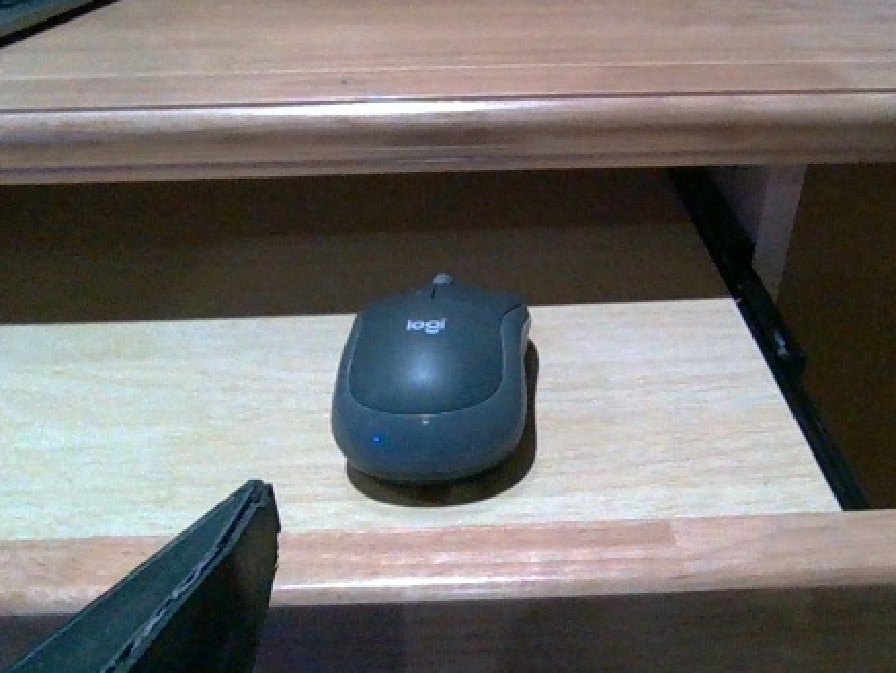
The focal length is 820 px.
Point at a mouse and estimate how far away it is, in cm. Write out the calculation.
Position in the image: (427, 411)
Endpoints: (338, 374), (524, 383)
Size in pixels = sqrt((524 - 338)**2 + (383 - 374)**2) = 186 px
Real size ~ 5.4 cm
Depth = focal length * real size / size in pixels = 820 * 5.4 / 186 = 23.8 cm
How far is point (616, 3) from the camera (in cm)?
45.9
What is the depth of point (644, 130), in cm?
28.9
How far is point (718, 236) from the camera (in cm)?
35.1
